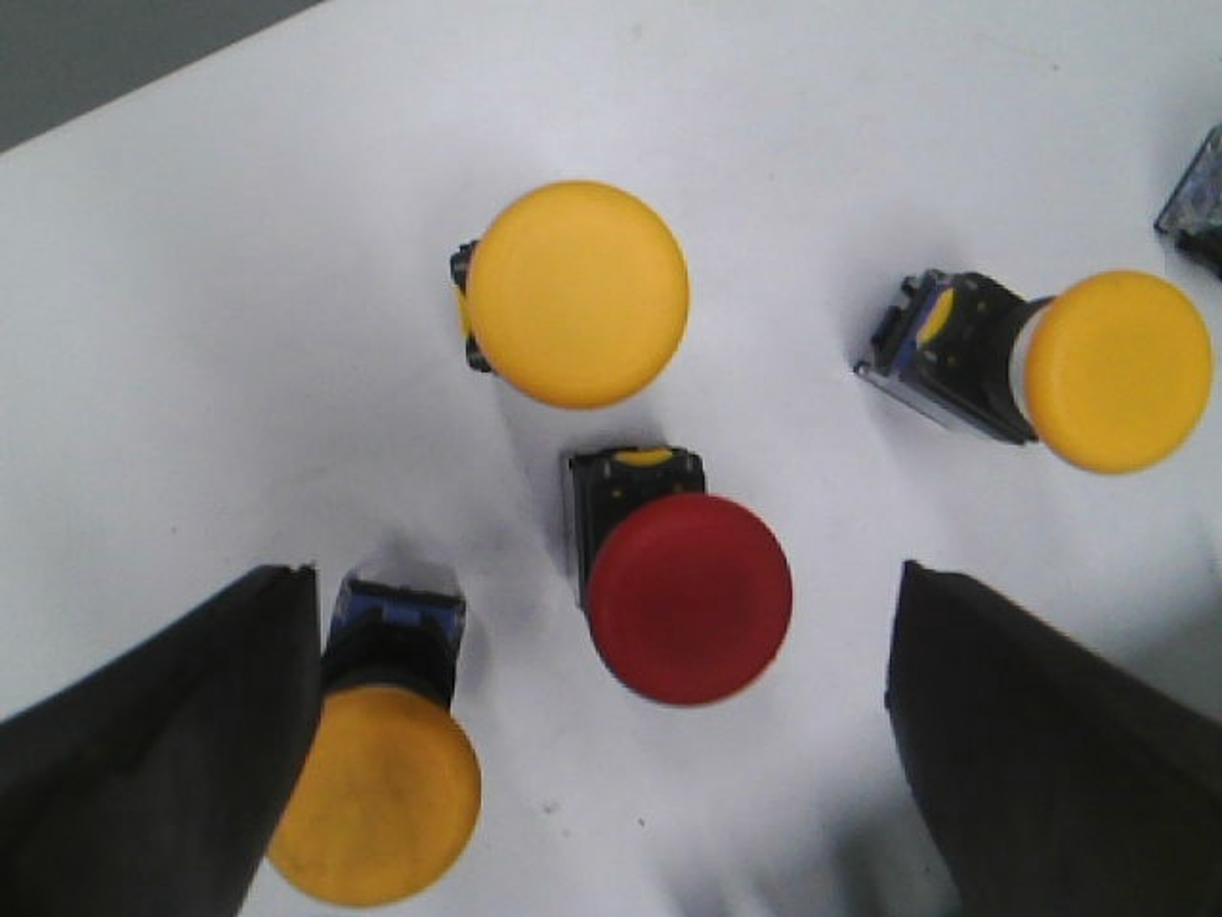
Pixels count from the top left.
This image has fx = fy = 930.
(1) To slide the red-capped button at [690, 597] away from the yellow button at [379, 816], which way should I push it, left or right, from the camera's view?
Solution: right
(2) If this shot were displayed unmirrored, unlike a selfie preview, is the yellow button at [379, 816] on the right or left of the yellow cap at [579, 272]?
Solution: left
